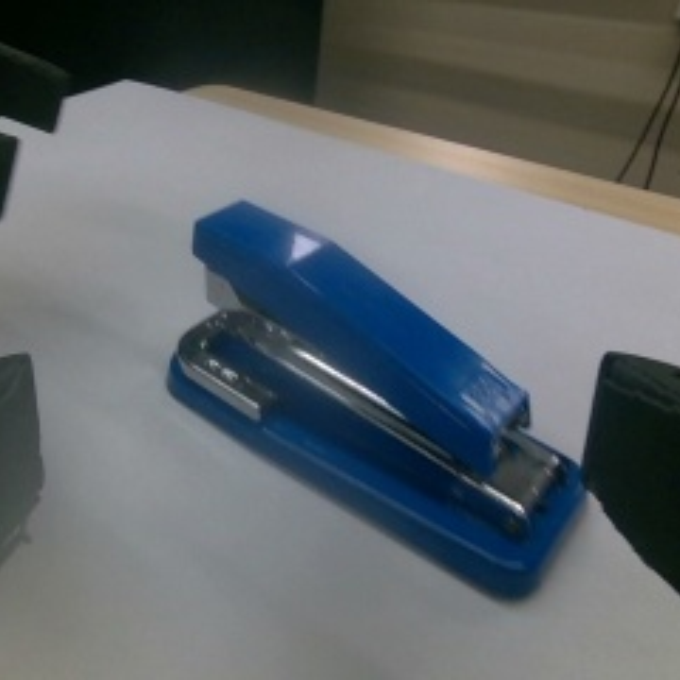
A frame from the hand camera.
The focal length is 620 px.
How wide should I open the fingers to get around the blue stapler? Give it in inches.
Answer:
2.3
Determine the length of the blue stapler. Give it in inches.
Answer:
5.0
